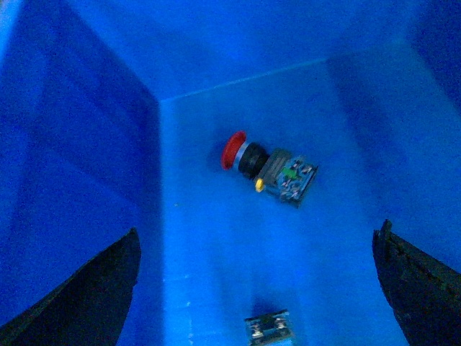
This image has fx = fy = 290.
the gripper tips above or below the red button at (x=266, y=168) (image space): below
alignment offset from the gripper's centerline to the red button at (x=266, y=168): 2 centimeters to the right, 5 centimeters down
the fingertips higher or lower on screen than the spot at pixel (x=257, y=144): lower
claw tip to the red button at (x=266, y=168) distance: 16 centimeters
